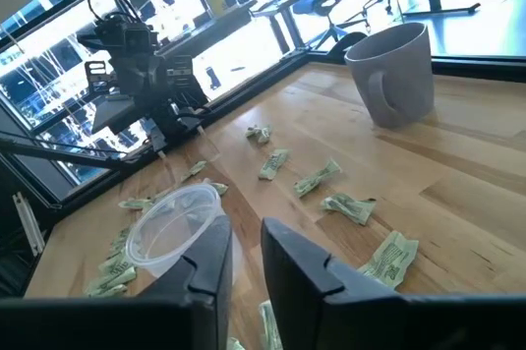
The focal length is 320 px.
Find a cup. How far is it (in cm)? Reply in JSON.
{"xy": [387, 59], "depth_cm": 33.7}
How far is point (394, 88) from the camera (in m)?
0.357
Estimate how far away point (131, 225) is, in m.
0.535
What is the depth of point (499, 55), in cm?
38.0
